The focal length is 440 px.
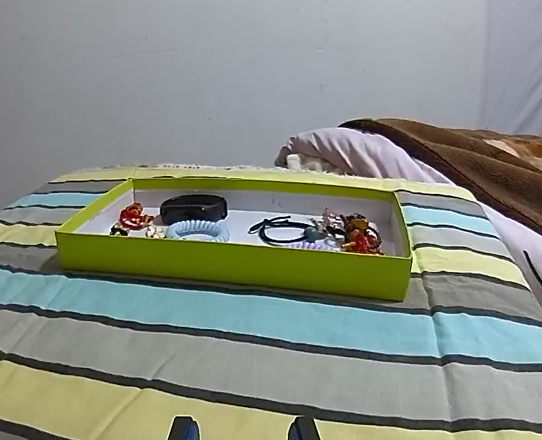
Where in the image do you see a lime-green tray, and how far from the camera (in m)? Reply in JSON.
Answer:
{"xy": [236, 270], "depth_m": 0.314}

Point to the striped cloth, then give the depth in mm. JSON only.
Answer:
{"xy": [315, 356], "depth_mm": 246}

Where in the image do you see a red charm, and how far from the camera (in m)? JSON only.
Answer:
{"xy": [132, 218], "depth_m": 0.422}

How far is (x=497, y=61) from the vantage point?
179.3 cm

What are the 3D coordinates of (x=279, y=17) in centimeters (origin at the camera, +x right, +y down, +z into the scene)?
(3.9, -71.3, 142.3)

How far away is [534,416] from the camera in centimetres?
19.3

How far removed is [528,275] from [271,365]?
0.385 metres

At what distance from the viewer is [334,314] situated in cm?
28.6

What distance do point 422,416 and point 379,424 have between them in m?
0.025

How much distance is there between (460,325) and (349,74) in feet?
4.798

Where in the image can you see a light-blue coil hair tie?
(197, 232)

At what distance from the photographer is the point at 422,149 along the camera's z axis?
2.480ft

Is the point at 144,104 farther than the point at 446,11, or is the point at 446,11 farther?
the point at 446,11

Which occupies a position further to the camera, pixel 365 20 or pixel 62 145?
pixel 365 20

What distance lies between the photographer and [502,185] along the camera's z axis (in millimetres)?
685

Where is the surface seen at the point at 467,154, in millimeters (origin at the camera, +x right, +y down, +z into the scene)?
(350, -131, 734)

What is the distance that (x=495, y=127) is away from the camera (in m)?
1.920

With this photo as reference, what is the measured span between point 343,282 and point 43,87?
1301mm

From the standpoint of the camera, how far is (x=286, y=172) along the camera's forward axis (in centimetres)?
58.0

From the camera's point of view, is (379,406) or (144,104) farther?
(144,104)

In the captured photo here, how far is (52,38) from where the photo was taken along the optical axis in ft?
3.915
